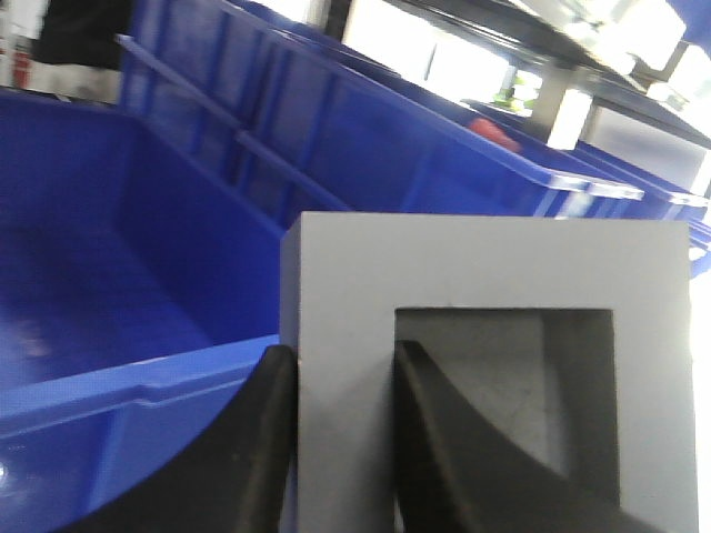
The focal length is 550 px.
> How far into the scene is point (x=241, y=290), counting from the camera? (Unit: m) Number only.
0.577
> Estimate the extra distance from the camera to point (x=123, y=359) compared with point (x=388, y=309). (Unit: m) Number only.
0.432
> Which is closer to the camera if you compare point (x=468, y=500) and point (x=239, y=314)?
point (x=468, y=500)
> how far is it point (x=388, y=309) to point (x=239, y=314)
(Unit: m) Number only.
0.497
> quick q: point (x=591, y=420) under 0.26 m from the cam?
yes
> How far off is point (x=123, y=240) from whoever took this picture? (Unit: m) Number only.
0.727
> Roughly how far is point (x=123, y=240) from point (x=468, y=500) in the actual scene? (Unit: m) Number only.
0.724
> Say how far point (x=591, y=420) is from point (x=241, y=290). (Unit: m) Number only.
0.493
